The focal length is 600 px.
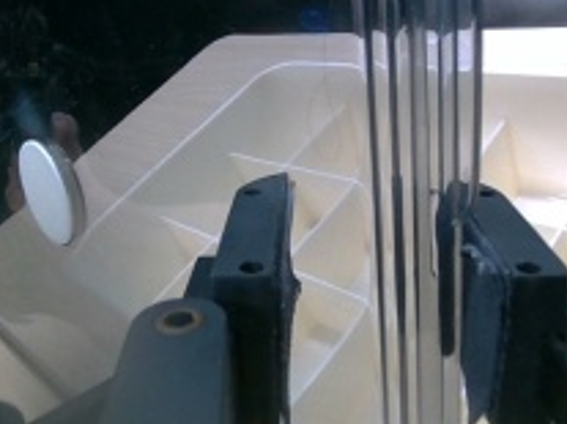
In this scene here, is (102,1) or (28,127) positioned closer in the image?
(102,1)

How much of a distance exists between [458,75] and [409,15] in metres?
0.012

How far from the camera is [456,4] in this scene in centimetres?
7.4

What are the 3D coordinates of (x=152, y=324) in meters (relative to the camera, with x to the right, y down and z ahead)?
(-0.015, 0.013, 0.069)

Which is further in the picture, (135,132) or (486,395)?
(135,132)

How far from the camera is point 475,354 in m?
0.086

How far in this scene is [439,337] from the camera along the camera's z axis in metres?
0.091

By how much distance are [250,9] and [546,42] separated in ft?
1.133

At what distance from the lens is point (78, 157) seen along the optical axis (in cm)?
22.9

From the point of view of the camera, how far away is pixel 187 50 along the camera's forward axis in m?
0.175

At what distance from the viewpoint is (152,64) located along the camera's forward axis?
0.187 m

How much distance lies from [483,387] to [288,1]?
0.309ft

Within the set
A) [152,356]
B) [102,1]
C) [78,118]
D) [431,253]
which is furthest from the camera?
[78,118]

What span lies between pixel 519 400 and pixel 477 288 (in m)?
0.016

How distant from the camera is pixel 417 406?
0.313ft

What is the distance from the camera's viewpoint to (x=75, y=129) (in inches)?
8.85

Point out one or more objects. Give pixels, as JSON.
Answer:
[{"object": "knob", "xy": [50, 192]}]

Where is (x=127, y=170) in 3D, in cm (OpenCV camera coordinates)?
(-5.5, -1.5, 21.5)
